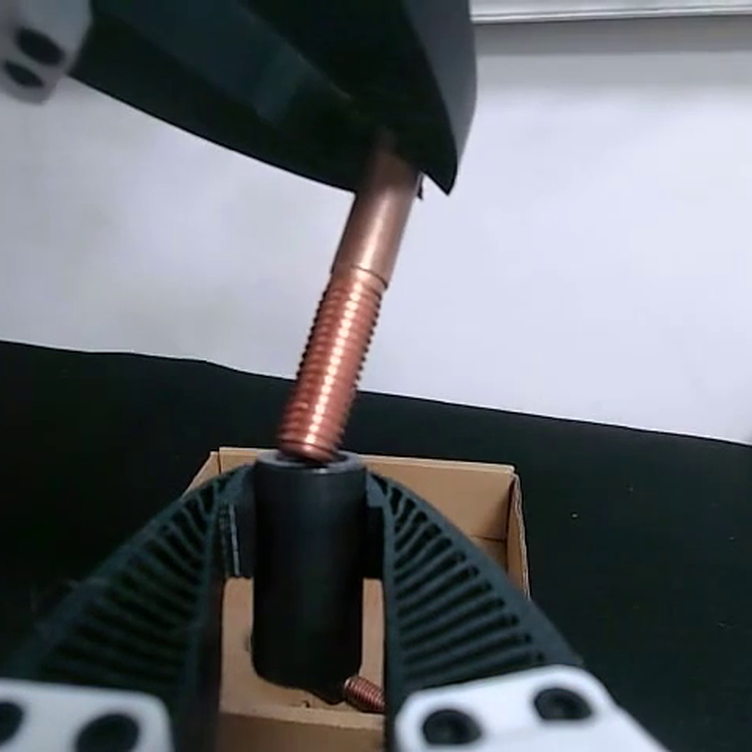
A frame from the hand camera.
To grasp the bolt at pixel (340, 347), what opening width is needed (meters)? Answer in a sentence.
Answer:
A grasp on the bolt at pixel (340, 347) requires a jaw opening of about 0.011 meters.
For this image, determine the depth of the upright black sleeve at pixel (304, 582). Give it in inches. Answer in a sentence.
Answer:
The upright black sleeve at pixel (304, 582) is at a depth of 4.8 inches.
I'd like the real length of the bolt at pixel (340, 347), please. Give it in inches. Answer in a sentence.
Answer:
The estimated length of the bolt at pixel (340, 347) is 2.2 inches.
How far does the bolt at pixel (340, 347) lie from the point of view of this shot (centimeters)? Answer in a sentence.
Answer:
From where the picture was taken, the bolt at pixel (340, 347) is about 12.8 centimeters away.
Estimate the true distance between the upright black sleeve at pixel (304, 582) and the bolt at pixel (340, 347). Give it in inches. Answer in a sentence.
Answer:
The direct distance between the upright black sleeve at pixel (304, 582) and the bolt at pixel (340, 347) works out to 1.6 inches.
